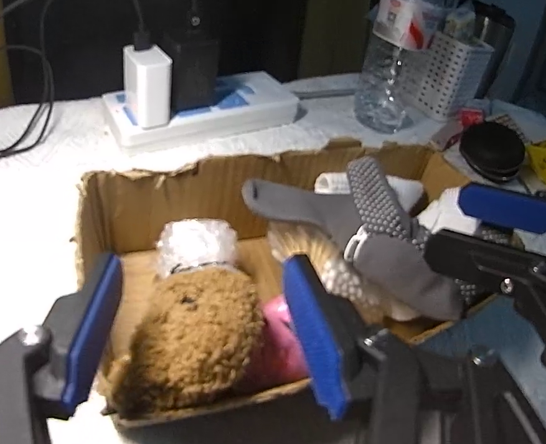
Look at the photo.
Question: From this vantage point, how far off is the surface at column 521, row 87? Answer in a sentence.
Answer: The z-distance from the camera to the surface at column 521, row 87 is 169.6 cm.

Question: How much distance separates the camera from the cardboard box at column 178, row 188? Answer in a sentence.
Answer: From the viewpoint of this photo, the cardboard box at column 178, row 188 is 21.0 cm away.

Question: Work out how far the brown plush toy at column 197, row 344 is from the camera's viewpoint. Answer in a sentence.
Answer: The brown plush toy at column 197, row 344 appears at a camera distance of 12.7 cm.

Question: How far away from the viewer does the surface at column 259, row 93 sit? Answer in a sentence.
Answer: The surface at column 259, row 93 lies at roughly 37.1 cm from the camera.

Question: Ranking the surface at column 182, row 408 and the surface at column 415, row 109 by distance from the camera, which comes out farther? Answer in a sentence.
Answer: Measured from the camera, the farther of the surface at column 182, row 408 and the surface at column 415, row 109 is the surface at column 415, row 109.

Question: Identify whichever of the surface at column 258, row 149 and the surface at column 480, row 73 lies farther from the camera. Answer in a sentence.
Answer: Seen from the camera, of the surface at column 258, row 149 and the surface at column 480, row 73 the further one is the surface at column 480, row 73.

